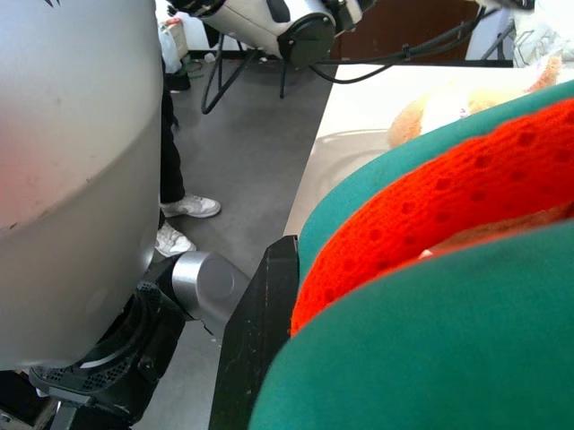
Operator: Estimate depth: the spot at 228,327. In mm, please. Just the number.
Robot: 81
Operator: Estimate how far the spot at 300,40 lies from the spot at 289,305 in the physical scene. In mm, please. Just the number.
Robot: 355
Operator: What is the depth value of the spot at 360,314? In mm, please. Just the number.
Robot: 55
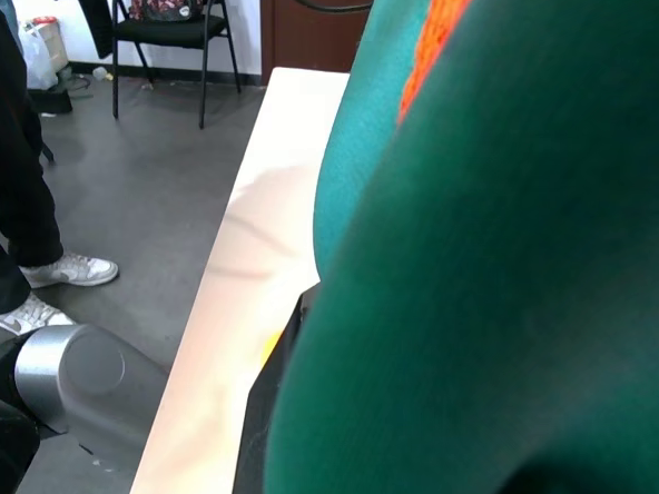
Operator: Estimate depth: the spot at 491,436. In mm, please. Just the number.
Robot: 66
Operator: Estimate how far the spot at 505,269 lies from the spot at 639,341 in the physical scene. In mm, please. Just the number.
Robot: 23
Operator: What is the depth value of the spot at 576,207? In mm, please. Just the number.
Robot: 62
